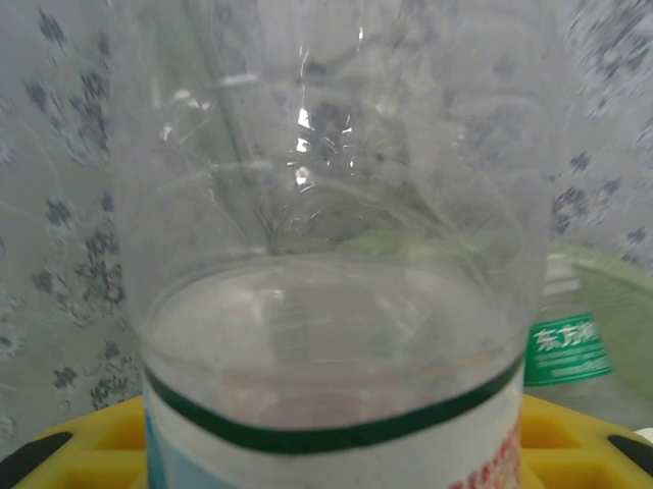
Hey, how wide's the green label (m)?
0.034
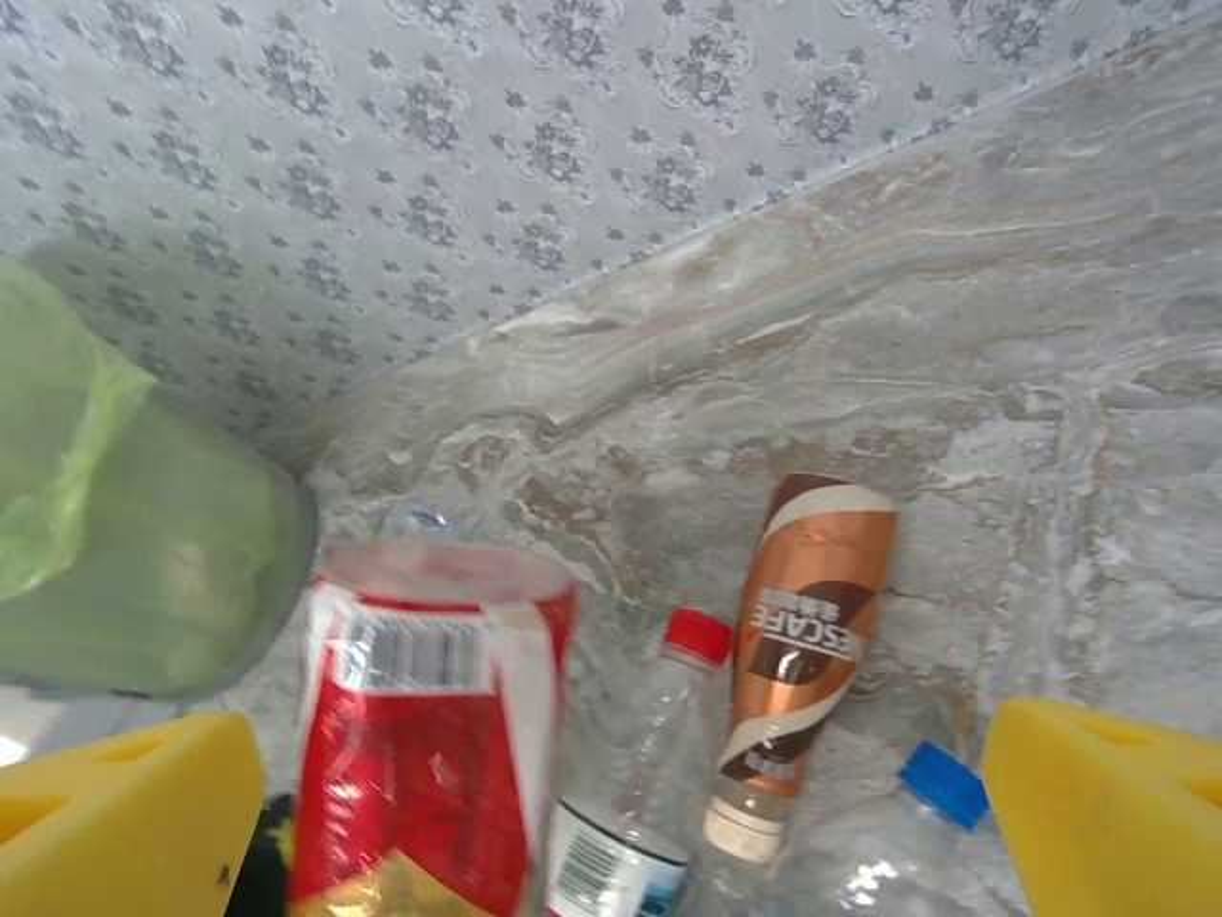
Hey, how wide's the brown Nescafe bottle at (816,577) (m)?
0.049
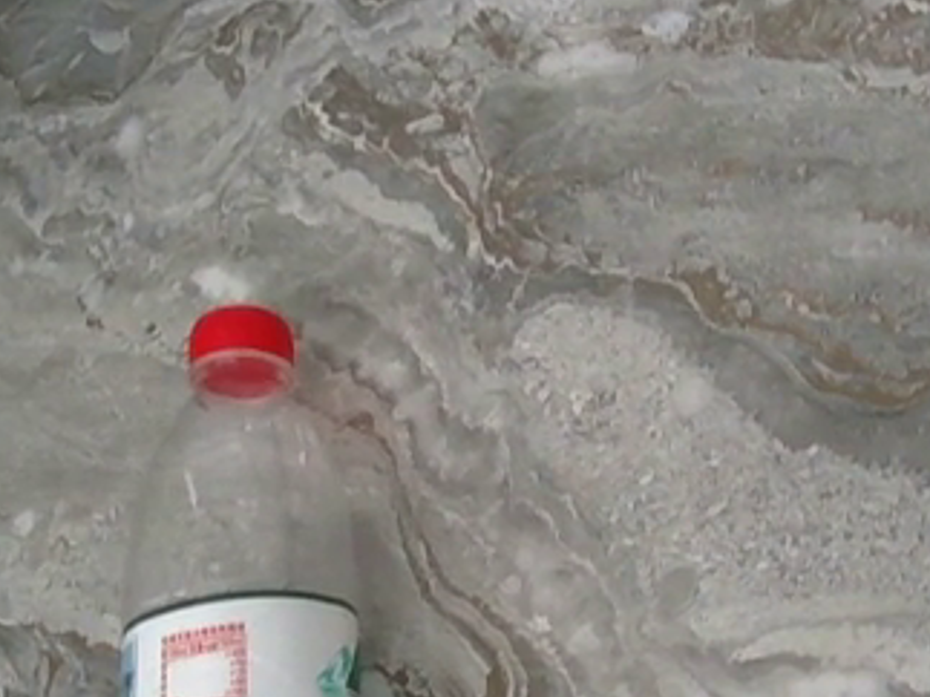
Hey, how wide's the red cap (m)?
0.032
